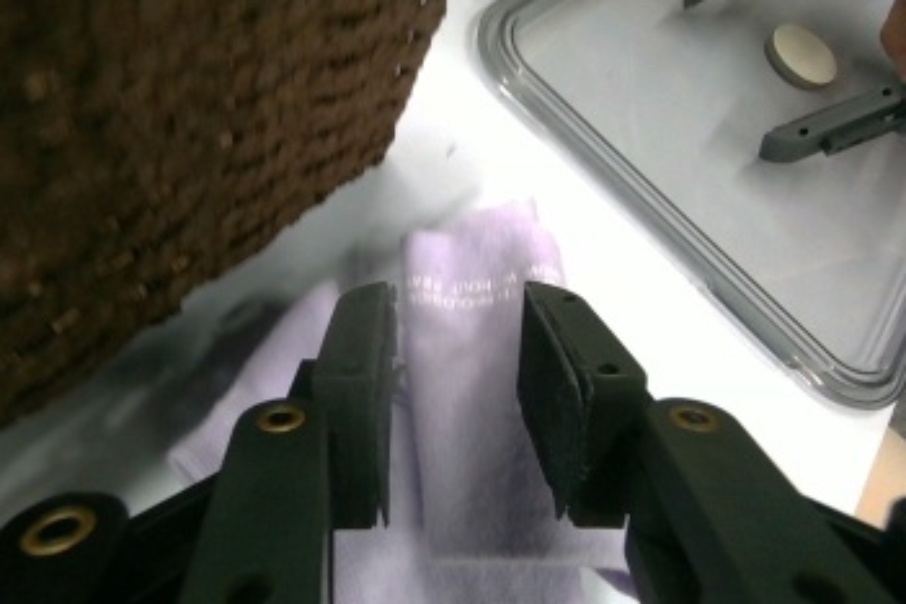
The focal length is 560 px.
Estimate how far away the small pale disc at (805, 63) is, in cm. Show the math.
Actual size ≈ 3.3 cm
Opposite edges: (775, 33), (826, 84)
Size in the image = √((826 − 775)² + (84 − 33)²) = 72 px
Depth = focal length × actual size ÷ size in the image = 560 × 3.3 ÷ 72 = 25.7 cm
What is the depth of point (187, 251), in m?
0.124
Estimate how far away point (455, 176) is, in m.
0.183
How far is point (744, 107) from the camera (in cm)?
23.8
